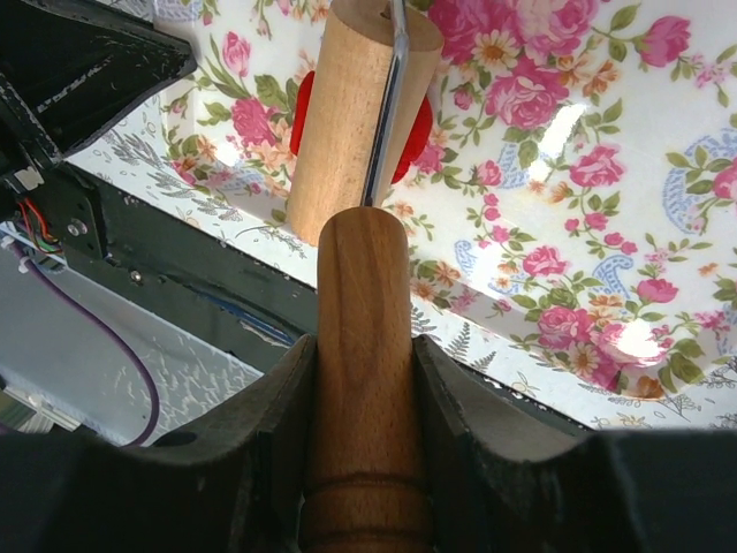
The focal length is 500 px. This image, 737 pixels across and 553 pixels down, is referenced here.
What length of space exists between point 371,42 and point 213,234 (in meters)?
0.211

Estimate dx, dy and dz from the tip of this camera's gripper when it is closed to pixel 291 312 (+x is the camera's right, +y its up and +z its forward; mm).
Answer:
(-53, -5, 200)

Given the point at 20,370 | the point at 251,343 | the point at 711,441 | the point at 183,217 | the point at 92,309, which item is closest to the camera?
the point at 711,441

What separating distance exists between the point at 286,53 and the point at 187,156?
9.6 centimetres

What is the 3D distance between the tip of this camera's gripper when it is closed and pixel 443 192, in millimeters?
113

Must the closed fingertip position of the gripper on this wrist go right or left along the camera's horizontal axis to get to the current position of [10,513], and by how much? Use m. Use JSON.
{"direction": "left", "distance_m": 0.022}

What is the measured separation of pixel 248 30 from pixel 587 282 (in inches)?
7.75

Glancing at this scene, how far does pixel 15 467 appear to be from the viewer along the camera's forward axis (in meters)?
0.033

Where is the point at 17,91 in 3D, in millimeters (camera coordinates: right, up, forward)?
(-132, 70, 187)

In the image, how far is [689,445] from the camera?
0.109 ft

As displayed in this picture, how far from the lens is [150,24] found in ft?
0.759

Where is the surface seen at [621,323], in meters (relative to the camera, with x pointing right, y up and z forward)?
(0.124, -0.023, 0.242)

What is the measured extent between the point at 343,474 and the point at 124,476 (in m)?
0.068

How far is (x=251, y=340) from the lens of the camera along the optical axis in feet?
1.262

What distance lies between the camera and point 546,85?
0.623 feet

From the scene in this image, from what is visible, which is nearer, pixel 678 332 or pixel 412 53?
pixel 412 53

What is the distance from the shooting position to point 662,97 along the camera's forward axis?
0.579 ft

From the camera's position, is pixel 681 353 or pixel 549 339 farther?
pixel 549 339

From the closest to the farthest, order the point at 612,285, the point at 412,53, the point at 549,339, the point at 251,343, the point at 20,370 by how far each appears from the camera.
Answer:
the point at 412,53, the point at 612,285, the point at 549,339, the point at 251,343, the point at 20,370

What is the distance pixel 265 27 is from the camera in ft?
0.733

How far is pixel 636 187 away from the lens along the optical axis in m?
0.200

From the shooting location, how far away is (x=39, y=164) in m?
0.208

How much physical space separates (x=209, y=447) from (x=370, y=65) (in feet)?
0.431

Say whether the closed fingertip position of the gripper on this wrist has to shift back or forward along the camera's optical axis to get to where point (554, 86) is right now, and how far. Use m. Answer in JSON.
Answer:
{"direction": "forward", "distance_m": 0.040}

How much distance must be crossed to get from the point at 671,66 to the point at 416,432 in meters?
0.154

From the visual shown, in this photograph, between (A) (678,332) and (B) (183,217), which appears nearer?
(A) (678,332)

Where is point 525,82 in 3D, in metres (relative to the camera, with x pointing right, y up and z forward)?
(0.061, 0.075, 0.192)
